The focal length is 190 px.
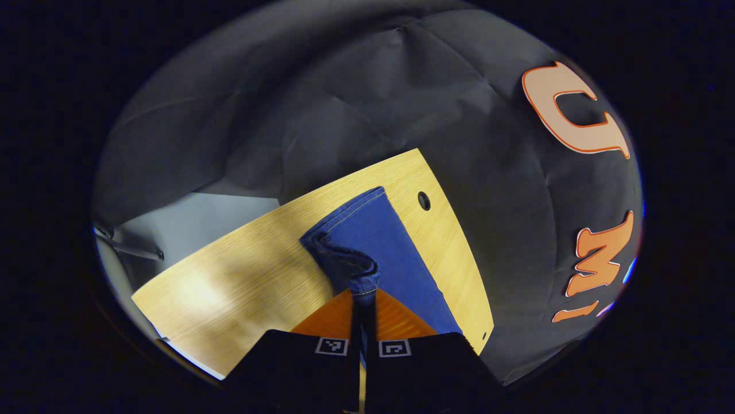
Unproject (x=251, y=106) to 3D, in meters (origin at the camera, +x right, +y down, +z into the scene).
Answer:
(-0.364, -0.370, 0.400)

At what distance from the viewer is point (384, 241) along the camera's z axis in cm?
35.0

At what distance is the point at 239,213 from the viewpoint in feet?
2.847

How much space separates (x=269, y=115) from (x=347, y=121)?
28.8 cm

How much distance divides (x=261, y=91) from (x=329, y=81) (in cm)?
21.1

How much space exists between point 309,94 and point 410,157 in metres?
0.411

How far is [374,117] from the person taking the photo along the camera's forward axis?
1.798 feet

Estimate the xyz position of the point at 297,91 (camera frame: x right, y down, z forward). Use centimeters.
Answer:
(-22.3, -43.1, 44.2)

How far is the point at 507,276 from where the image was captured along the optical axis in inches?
22.07

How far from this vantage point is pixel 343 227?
0.299m

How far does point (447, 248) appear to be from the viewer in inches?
20.52

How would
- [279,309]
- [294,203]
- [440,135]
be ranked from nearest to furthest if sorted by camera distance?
[279,309]
[294,203]
[440,135]

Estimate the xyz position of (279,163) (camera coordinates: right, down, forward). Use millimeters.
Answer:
(-397, -238, 738)

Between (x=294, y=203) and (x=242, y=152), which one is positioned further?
(x=242, y=152)

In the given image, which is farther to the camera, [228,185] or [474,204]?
[228,185]

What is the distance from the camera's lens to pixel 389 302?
0.357 ft

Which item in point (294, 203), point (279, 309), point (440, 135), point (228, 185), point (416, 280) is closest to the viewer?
point (279, 309)

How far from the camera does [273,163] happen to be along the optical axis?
0.733 meters

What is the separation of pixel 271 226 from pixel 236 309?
0.142 metres

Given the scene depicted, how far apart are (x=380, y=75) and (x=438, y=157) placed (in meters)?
0.361

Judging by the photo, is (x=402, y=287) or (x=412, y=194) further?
(x=412, y=194)

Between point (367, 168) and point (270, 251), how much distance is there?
0.926ft

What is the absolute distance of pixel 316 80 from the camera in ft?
1.358
